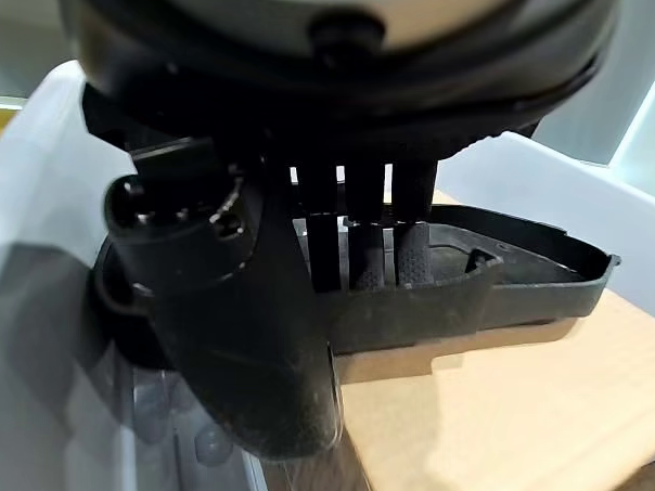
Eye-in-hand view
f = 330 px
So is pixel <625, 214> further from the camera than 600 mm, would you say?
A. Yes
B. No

B. No

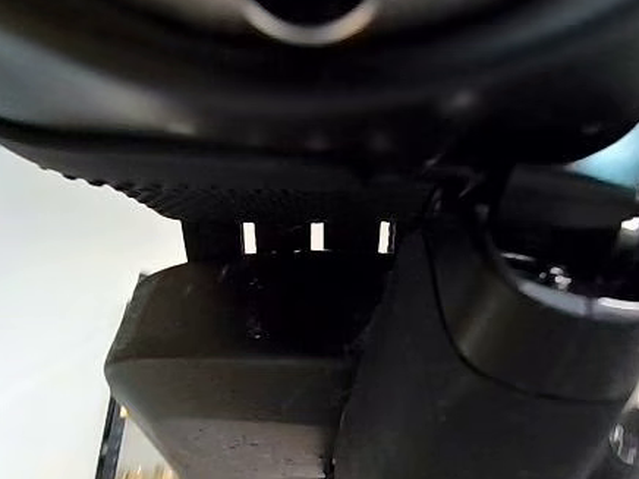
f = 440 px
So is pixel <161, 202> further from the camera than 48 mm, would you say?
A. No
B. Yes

B. Yes

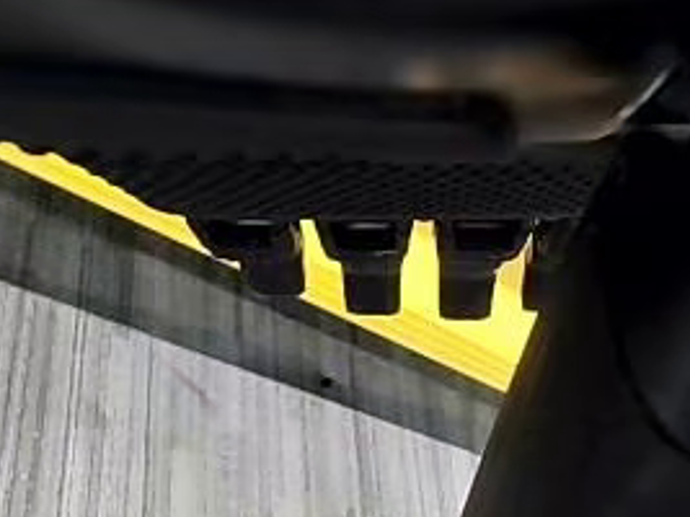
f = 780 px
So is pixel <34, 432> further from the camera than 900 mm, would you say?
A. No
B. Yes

A. No

